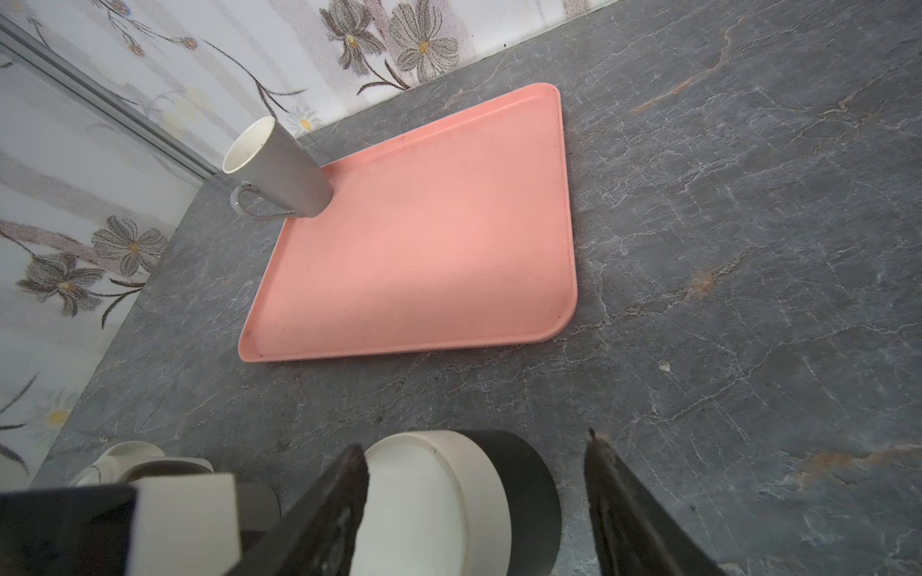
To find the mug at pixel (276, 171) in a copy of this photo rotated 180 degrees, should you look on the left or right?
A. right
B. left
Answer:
A
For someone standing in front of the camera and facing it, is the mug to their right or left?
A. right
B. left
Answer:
A
